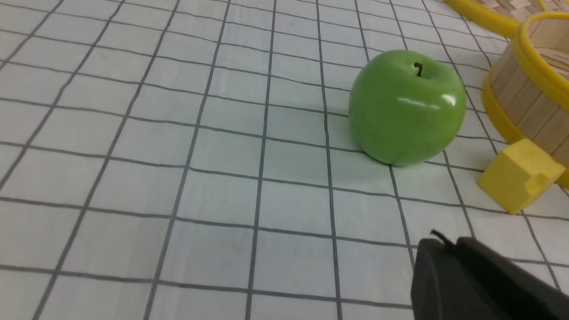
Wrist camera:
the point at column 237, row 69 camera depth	0.352 m
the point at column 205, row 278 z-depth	0.213 m
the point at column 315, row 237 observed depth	0.245 m
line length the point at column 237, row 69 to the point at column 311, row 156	0.112 m
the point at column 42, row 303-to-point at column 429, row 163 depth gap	0.125 m
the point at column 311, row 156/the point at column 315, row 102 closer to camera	the point at column 311, row 156
